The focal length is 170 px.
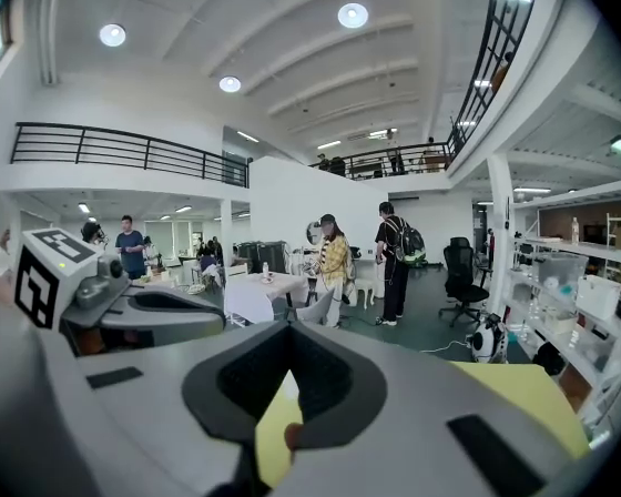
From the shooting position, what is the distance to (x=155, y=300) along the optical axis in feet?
0.439

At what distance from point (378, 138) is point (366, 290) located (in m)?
7.377

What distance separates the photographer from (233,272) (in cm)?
229.5

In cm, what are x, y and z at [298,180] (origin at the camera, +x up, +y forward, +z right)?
(174.8, 406.4, -27.9)

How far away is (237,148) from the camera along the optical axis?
5973mm

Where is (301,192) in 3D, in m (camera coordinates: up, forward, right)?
(1.424, 4.095, -0.226)

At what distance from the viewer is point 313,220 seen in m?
4.053

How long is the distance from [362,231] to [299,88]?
5.537m

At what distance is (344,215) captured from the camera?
3668mm

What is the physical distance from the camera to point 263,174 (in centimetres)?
463.7

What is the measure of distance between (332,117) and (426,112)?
144.24 inches

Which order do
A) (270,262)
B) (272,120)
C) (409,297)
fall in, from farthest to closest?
(272,120) > (270,262) > (409,297)

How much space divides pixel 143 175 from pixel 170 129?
1.661 metres

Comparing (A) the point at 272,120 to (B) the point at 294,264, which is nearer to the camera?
(B) the point at 294,264

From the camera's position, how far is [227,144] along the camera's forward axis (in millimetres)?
5618

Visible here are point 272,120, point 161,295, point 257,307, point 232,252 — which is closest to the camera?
point 161,295

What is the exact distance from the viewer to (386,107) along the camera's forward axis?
5242 millimetres

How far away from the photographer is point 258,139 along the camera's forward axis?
548.8 cm

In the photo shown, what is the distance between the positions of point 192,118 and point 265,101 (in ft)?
10.109

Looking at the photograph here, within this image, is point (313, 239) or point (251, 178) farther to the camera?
point (251, 178)

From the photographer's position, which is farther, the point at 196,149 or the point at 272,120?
the point at 272,120

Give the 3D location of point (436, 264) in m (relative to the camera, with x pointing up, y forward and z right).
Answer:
(-0.589, 5.128, 4.337)

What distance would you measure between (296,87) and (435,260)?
25.235ft
